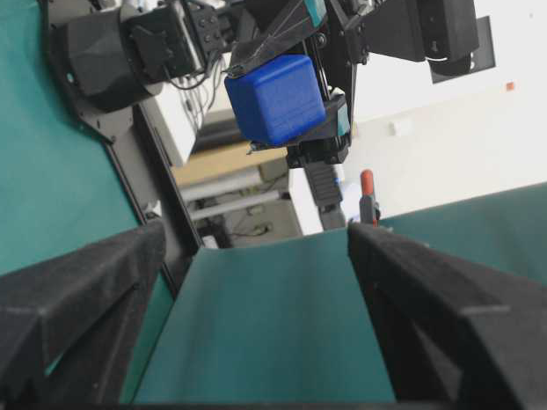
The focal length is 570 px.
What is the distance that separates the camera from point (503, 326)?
0.087 metres

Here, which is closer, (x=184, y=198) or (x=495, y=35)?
(x=184, y=198)

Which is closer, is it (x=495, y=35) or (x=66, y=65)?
(x=66, y=65)

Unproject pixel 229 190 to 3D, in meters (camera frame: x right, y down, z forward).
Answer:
(-0.147, -0.049, 1.939)

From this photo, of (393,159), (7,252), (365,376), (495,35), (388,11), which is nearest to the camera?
(388,11)

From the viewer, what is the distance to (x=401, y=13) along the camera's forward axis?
15.65 inches

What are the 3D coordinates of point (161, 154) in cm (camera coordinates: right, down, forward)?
(-17.1, -7.7, 87.7)

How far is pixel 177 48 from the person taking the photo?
2.300 ft

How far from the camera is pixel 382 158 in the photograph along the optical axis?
2901 mm

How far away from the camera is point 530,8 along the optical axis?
8.229 ft

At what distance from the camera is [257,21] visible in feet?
1.175

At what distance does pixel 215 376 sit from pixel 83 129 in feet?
1.117

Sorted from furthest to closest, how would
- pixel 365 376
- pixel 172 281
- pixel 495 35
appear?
pixel 495 35 > pixel 172 281 > pixel 365 376

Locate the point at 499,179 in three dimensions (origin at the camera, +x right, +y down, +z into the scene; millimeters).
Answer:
(1134, -130, 2883)

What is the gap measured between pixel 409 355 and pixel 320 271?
27.58 inches

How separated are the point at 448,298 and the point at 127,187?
2.322 ft

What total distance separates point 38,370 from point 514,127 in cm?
298.0

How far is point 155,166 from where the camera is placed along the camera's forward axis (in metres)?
0.879

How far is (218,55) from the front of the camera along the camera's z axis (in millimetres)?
739

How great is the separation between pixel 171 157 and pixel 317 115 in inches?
30.26

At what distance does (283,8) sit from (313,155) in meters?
0.108

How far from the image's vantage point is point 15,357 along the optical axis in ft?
0.266

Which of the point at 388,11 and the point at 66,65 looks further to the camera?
the point at 66,65
